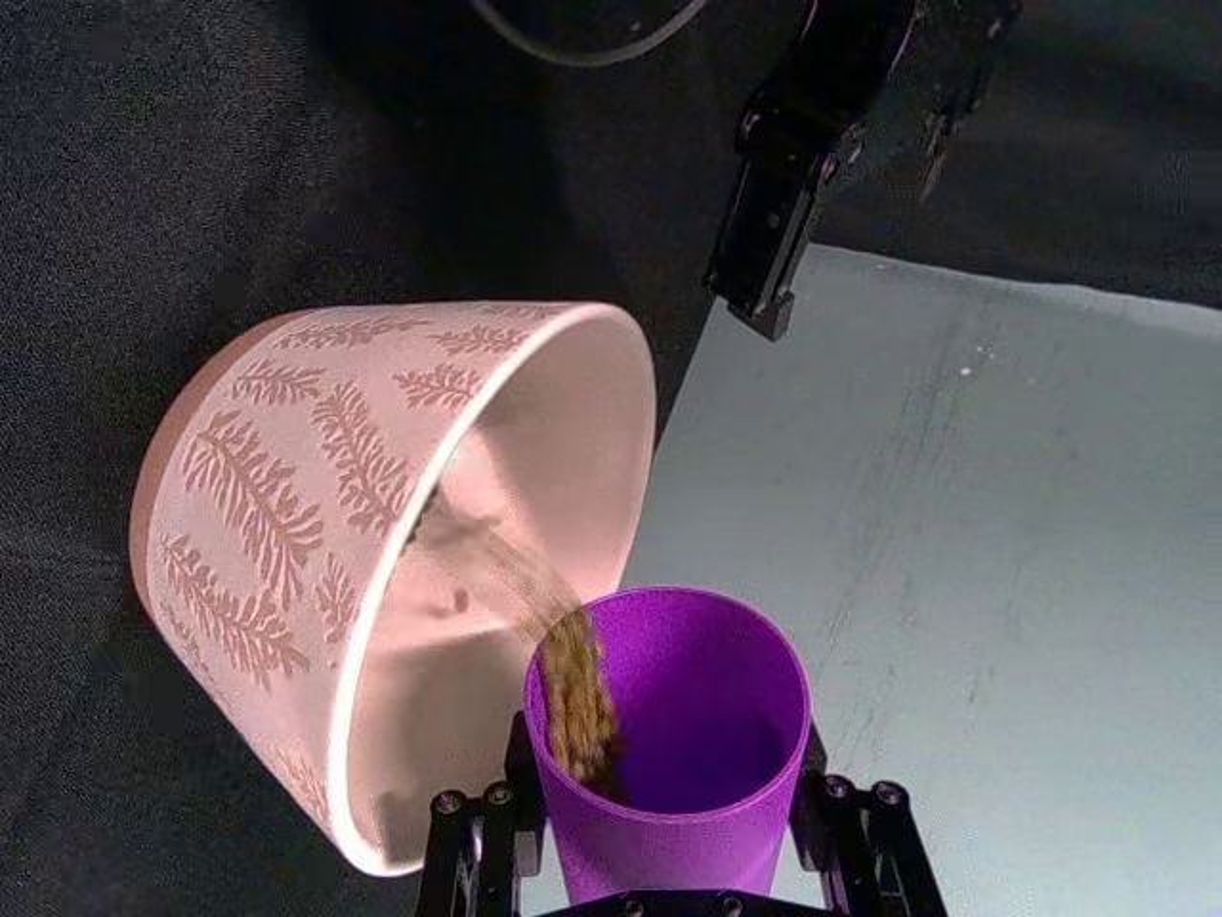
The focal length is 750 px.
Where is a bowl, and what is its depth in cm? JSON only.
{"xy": [289, 518], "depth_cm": 13.0}
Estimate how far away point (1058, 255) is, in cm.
68.6
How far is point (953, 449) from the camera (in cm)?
73.3
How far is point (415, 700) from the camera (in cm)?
21.4
